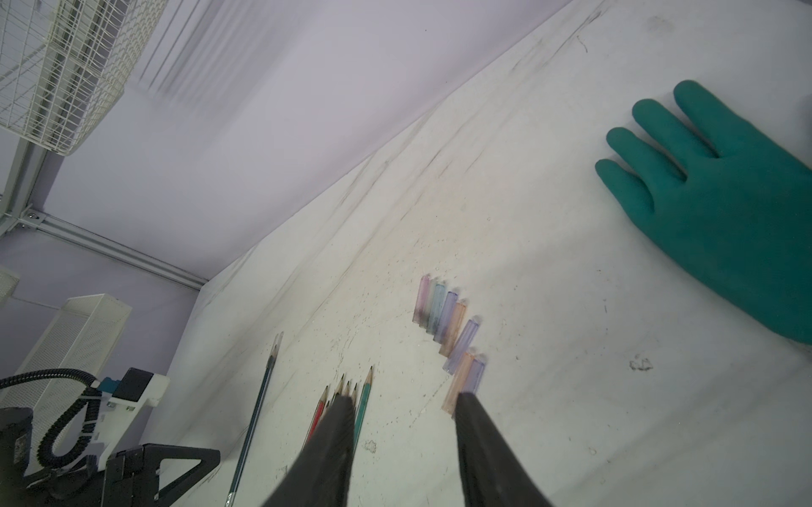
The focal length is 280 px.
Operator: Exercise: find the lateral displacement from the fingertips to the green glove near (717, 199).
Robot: It's 19.2 cm to the right.
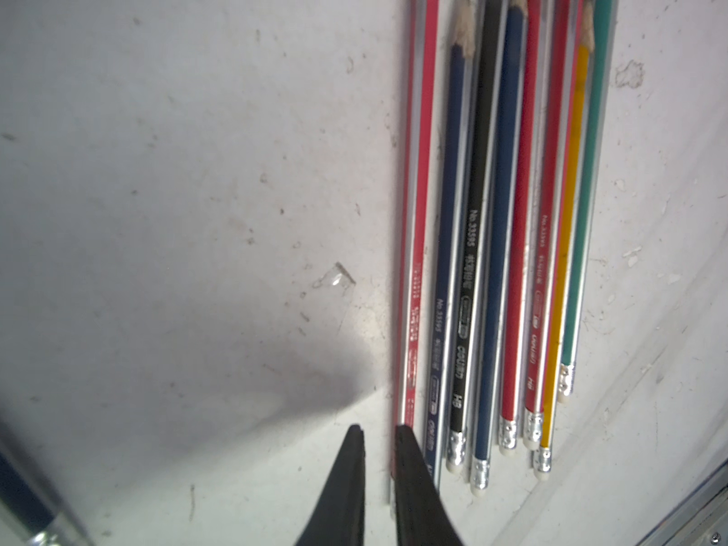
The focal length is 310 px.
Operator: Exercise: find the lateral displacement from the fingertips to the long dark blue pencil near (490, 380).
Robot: It's 4.2 cm to the right.
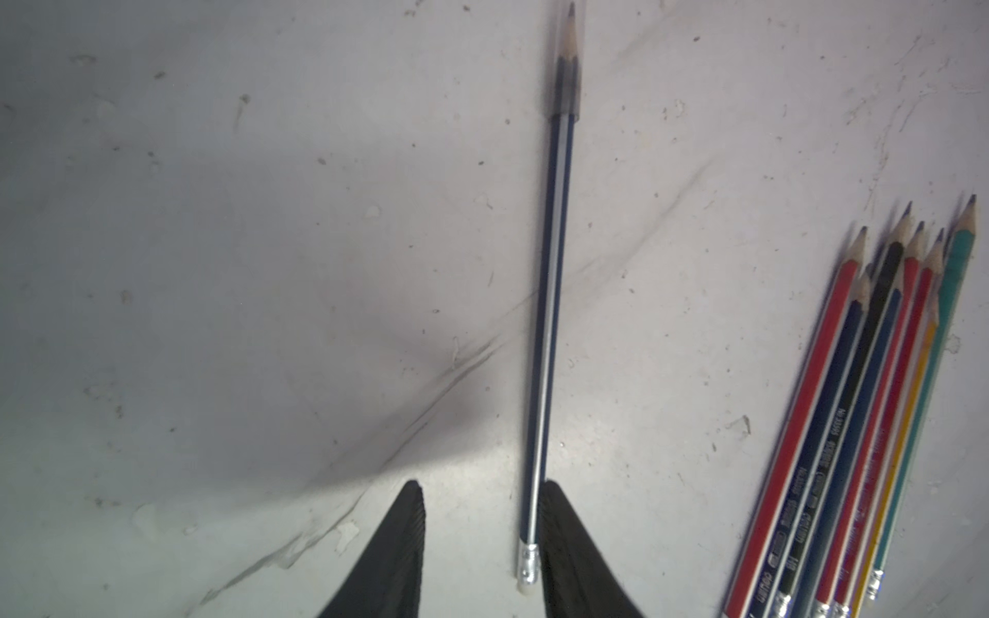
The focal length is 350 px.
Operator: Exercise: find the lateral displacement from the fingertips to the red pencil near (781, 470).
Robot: It's 12.8 cm to the right.
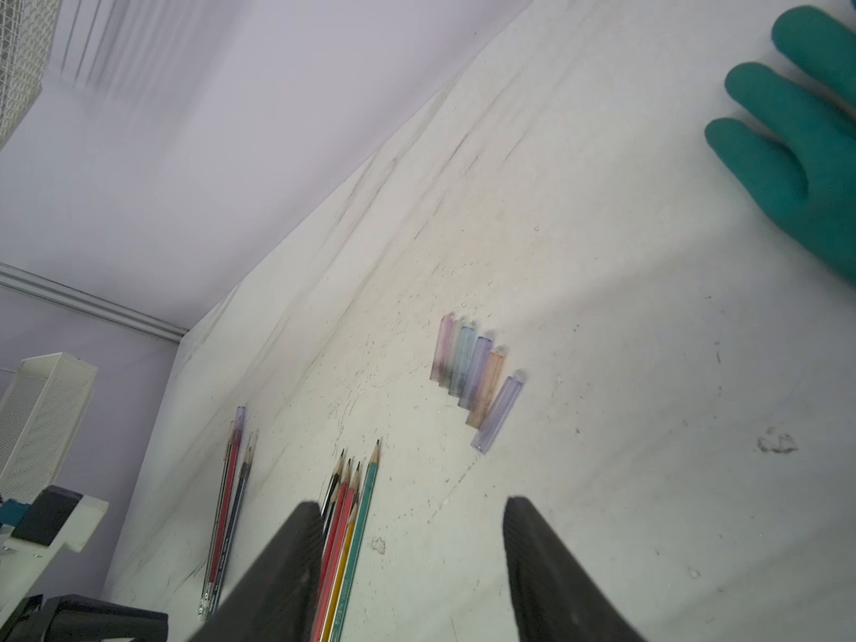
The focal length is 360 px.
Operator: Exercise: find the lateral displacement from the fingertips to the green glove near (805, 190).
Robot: It's 16.5 cm to the right.
